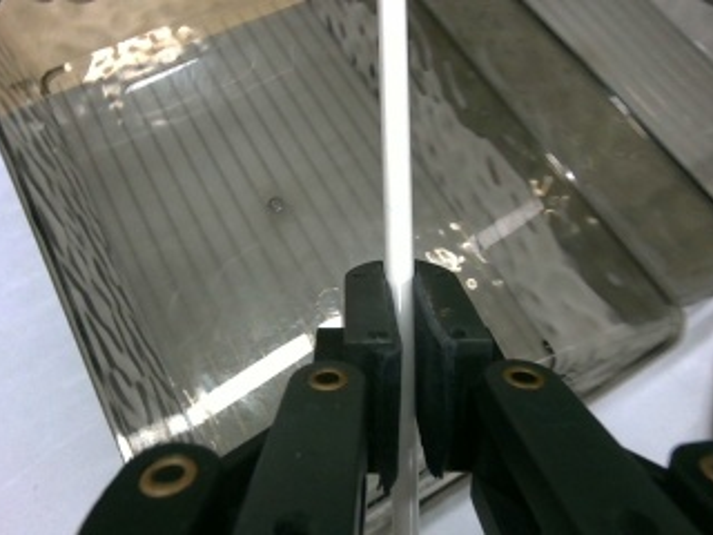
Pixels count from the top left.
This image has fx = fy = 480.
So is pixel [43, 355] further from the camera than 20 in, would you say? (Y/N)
N
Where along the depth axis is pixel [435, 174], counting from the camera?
9.2 in
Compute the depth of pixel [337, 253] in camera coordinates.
8.7 in
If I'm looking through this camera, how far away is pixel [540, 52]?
7.3 in
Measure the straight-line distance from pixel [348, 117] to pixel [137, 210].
4.4 in
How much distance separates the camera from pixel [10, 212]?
8.6 in
